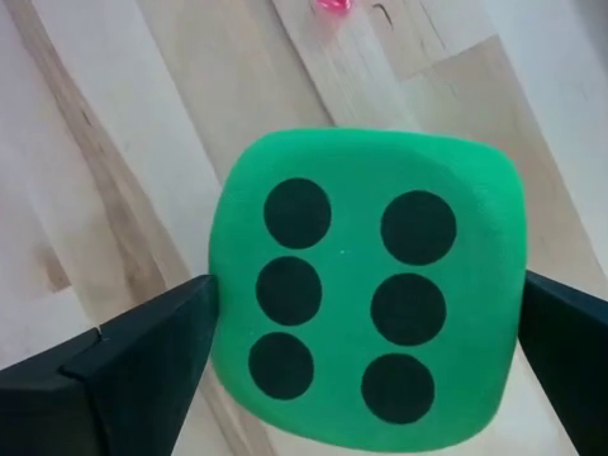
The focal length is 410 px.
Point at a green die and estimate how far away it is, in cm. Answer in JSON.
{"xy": [367, 248], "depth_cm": 9.4}
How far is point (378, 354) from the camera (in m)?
0.096
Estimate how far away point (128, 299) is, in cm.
19.2
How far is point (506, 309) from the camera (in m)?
0.092
